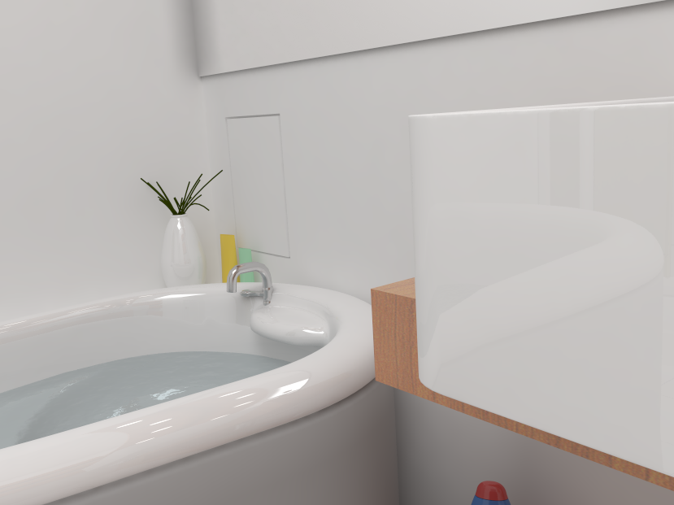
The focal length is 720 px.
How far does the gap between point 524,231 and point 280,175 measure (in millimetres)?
1213

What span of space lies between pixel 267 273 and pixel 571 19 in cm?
79

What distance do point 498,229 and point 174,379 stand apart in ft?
3.46

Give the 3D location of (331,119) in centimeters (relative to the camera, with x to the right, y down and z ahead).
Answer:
(-1, -27, 148)

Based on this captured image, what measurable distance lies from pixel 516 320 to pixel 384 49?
93 cm

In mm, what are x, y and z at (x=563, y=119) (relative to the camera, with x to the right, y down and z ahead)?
(139, -82, 446)

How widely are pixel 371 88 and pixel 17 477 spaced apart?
91 centimetres

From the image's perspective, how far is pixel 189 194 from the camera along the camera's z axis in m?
1.88

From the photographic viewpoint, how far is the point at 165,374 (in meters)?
1.45

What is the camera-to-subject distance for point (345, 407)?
1.08 metres

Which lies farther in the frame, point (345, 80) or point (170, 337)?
point (170, 337)

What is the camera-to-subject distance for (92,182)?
67.4 inches

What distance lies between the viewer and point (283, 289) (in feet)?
5.04

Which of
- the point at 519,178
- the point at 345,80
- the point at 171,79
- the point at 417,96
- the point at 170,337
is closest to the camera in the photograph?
the point at 519,178

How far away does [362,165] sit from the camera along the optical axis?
1.43m

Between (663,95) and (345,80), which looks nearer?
(663,95)

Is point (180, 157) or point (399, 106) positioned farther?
point (180, 157)

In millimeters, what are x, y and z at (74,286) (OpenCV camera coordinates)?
(-628, 82, 1713)

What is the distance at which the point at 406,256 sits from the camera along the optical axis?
1.37 metres

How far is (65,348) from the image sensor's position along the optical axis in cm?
147

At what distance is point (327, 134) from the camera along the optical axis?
1501mm

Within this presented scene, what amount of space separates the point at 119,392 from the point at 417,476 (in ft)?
2.01

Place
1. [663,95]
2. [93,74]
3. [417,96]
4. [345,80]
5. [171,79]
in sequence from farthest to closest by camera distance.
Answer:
[171,79], [93,74], [345,80], [417,96], [663,95]
